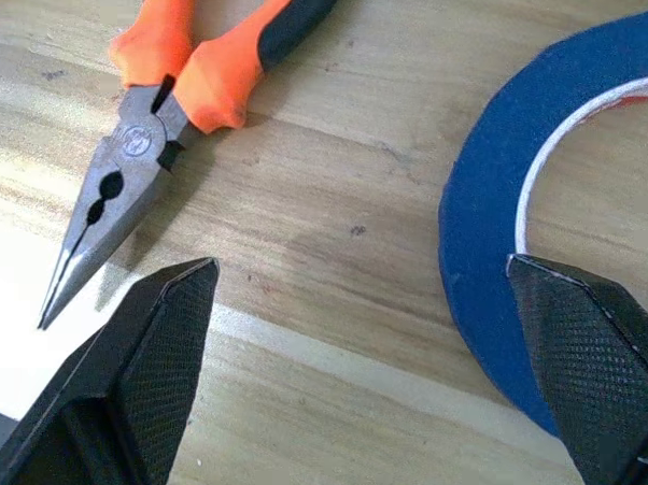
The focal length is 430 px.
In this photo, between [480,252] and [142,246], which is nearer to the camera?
[480,252]

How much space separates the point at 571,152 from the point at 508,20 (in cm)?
4.6

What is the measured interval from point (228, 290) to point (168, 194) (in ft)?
0.118

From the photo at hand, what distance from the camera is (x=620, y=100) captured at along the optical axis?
114 millimetres

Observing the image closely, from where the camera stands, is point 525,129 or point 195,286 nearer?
point 195,286

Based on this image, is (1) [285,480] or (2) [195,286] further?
(1) [285,480]

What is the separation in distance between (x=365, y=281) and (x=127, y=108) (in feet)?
0.280

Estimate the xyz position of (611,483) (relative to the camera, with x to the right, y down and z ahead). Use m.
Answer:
(0.045, 0.038, 0.065)

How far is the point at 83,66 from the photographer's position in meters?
0.144

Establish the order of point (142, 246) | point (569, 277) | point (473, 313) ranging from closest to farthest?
point (569, 277) → point (473, 313) → point (142, 246)

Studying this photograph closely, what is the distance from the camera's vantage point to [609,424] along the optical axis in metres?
0.066

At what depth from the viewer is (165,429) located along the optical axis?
69 millimetres

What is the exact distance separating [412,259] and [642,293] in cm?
6.2

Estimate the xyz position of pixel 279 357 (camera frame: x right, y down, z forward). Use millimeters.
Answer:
(-13, 35, 125)

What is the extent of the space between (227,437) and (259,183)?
77 millimetres

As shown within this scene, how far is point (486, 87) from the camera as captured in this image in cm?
12.7

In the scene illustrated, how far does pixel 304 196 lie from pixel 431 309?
50mm

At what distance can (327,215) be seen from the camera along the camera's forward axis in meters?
0.127

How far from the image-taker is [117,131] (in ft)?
0.389

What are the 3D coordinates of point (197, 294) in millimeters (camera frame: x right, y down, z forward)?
(-26, 11, 87)

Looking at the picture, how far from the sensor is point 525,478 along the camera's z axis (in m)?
0.113

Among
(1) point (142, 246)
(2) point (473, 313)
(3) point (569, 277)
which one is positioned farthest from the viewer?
(1) point (142, 246)

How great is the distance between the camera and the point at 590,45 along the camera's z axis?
11.1 cm
